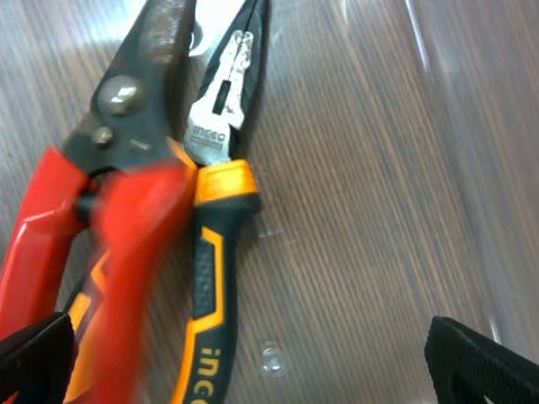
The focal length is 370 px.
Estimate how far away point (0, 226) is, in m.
0.128
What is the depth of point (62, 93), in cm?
12.7
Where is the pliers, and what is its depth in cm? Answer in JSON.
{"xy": [124, 181], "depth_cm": 10.8}
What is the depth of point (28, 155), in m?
0.128
